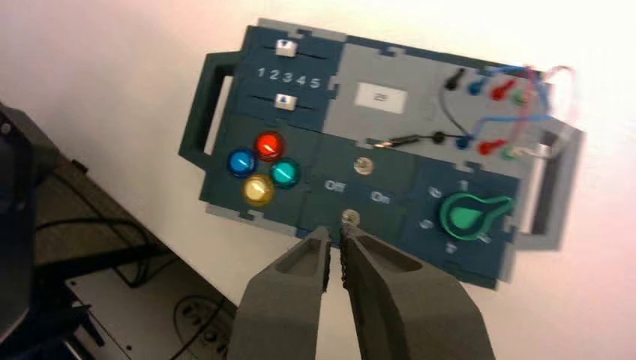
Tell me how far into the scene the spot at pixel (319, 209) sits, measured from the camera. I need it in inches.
12.8 inches
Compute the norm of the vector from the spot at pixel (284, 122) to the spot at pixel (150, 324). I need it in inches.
19.0 inches
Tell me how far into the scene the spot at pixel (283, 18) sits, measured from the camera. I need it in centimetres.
44.3 centimetres
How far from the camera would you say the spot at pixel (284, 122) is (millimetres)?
338 millimetres
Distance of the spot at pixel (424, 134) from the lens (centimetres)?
32.1 centimetres
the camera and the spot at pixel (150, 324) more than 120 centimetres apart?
nope
